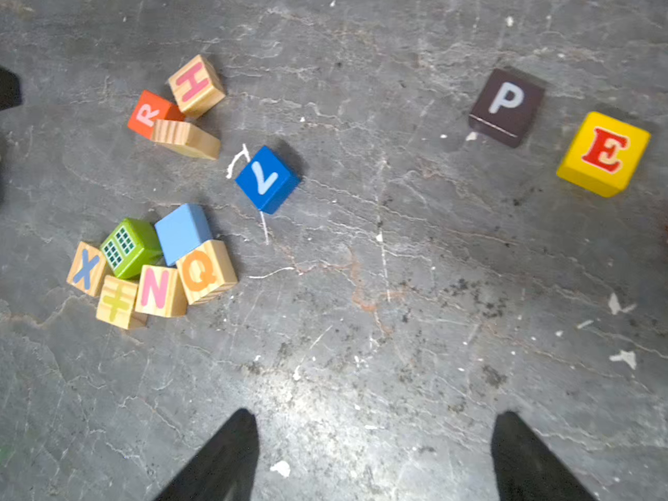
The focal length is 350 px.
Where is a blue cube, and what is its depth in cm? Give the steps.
Position in the image: (267, 180)
Edge pixels: (248, 163), (284, 199)
Span in pixels = sqrt((284 - 248)^2 + (199 - 163)^2) = 51 px
True span: about 3.1 cm
Depth = focal length * true span / span in pixels = 350 * 3.1 / 51 = 21.3 cm
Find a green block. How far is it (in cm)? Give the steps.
Position in the image: (132, 248)
Edge pixels: (116, 228), (145, 265)
Span in pixels = sqrt((145 - 116)^2 + (265 - 228)^2) = 47 px
True span: about 3.1 cm
Depth = focal length * true span / span in pixels = 350 * 3.1 / 47 = 23.1 cm
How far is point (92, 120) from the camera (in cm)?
28.8
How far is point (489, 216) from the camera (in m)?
0.20
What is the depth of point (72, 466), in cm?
24.8
